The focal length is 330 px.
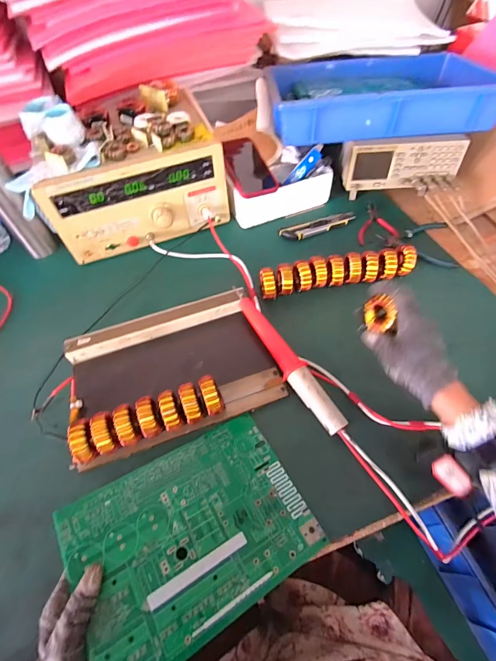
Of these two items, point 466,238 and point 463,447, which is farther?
point 466,238

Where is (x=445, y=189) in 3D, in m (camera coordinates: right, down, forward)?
(0.375, -0.267, 0.624)

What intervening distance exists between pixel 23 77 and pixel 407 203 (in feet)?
2.746

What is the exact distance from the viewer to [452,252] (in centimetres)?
62.6

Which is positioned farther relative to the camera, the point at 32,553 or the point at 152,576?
the point at 32,553

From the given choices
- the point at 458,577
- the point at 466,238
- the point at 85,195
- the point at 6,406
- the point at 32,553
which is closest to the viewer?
the point at 32,553

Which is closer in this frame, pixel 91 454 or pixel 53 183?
pixel 91 454

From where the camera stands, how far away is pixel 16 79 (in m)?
0.662

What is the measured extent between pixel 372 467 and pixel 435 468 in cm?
7.9

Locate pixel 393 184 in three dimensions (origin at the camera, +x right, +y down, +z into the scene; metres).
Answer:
(0.293, -0.293, 0.660)

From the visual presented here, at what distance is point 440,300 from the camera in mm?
598

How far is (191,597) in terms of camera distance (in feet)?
1.086

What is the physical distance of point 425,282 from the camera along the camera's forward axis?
0.623 m

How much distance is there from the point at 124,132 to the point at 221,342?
1.318ft

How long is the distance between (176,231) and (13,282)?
33.1 cm

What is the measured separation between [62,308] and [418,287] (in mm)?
663

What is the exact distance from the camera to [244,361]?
515 mm

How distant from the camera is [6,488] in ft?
1.390

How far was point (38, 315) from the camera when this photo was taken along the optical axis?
58.4 centimetres

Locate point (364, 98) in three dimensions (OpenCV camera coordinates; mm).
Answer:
(199, -397, 562)

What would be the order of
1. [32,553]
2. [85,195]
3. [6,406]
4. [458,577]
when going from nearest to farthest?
1. [32,553]
2. [6,406]
3. [85,195]
4. [458,577]

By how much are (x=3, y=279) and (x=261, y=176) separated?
57.2 cm

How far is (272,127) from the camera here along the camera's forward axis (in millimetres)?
632
